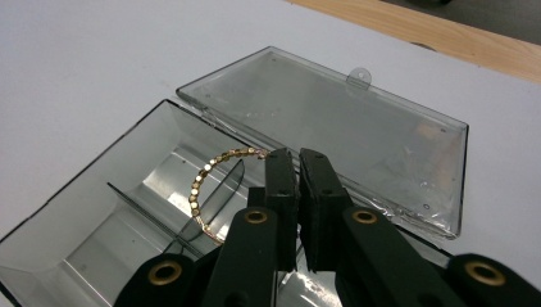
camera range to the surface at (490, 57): 293 mm
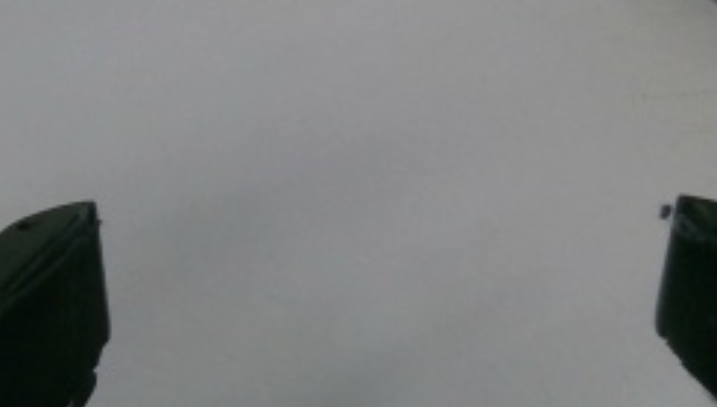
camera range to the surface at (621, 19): 251 mm
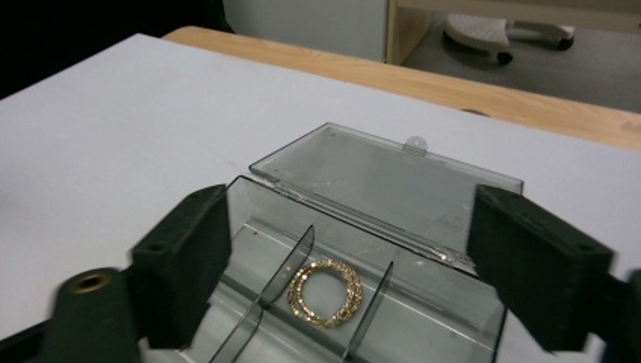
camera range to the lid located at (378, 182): 277 mm
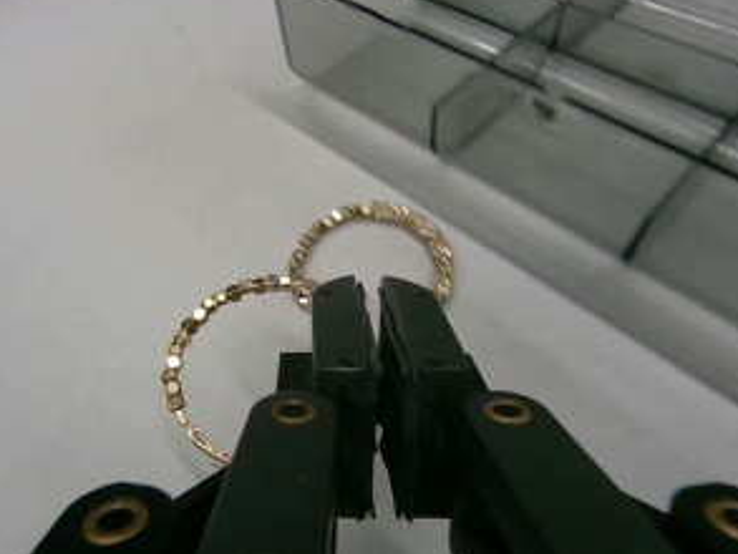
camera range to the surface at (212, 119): 187 mm
